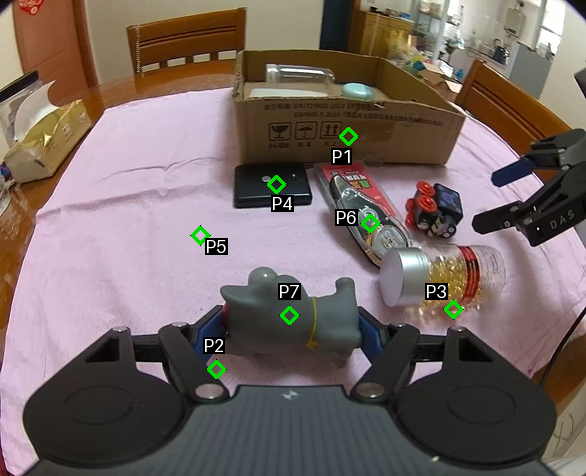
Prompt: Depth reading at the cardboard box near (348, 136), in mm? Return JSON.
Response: {"estimate_mm": 249}

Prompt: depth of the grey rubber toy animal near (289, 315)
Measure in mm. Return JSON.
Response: {"estimate_mm": 124}

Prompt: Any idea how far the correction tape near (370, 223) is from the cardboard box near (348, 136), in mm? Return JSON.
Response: {"estimate_mm": 103}

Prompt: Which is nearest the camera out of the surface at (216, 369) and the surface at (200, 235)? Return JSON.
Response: {"estimate": "surface at (216, 369)"}

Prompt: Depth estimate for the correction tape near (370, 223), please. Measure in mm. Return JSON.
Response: {"estimate_mm": 201}

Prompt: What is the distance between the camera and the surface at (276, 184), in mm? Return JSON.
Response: {"estimate_mm": 241}

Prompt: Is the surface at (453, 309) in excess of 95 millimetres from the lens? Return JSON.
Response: {"estimate": true}

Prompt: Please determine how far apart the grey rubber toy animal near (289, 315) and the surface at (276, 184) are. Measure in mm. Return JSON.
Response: {"estimate_mm": 146}

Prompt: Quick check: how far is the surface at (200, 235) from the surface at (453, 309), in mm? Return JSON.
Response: {"estimate_mm": 210}

